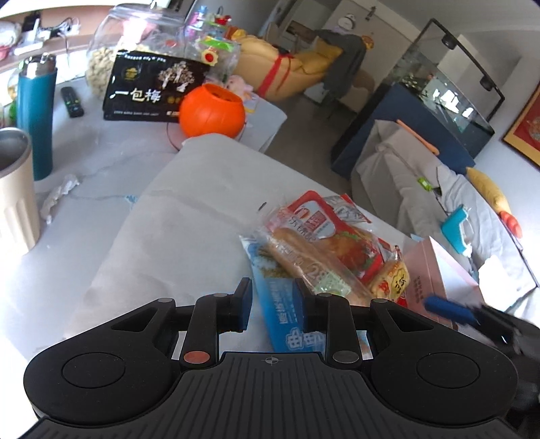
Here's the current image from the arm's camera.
* **camera-nearest of the spot at (214, 20) and the table @ (189, 236):** The table @ (189, 236)
* **dist the spot at (374, 95) to the table @ (189, 236):** 215.4 centimeters
* **the pink box @ (438, 270) z distance from camera:** 29.9 centimeters
* **the spot at (141, 165) depth estimate:** 41.2 centimeters
